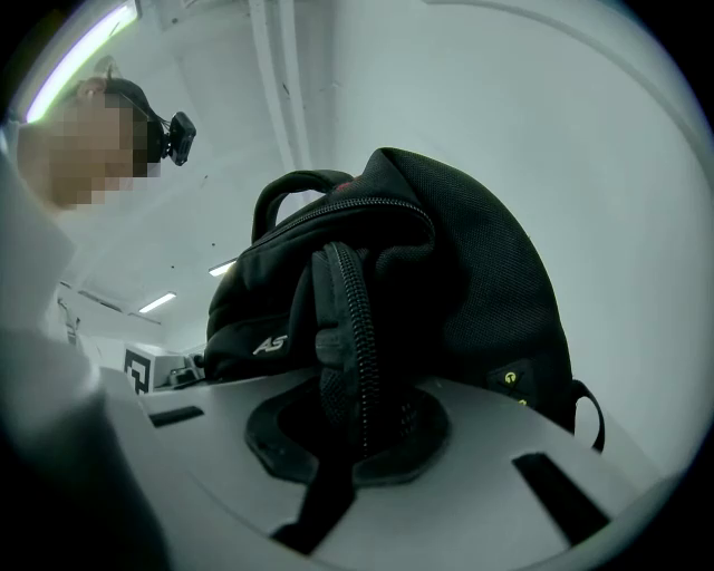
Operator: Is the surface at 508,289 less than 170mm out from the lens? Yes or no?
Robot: Yes
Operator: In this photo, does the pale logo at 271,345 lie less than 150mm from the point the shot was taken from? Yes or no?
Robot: Yes
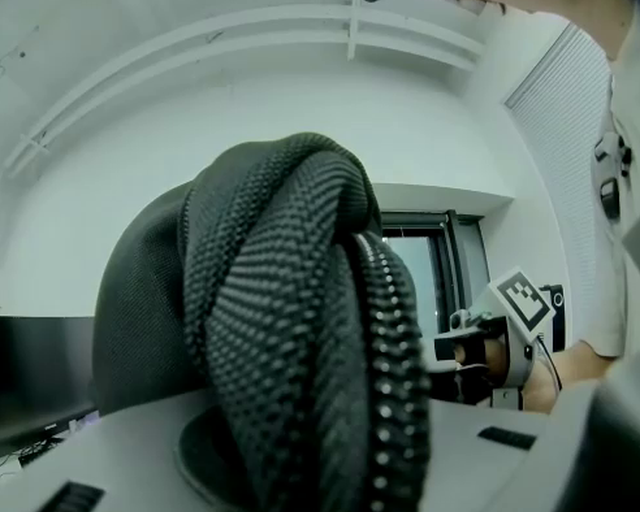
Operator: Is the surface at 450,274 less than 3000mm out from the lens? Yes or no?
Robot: Yes
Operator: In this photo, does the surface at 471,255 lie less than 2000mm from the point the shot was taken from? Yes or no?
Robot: Yes
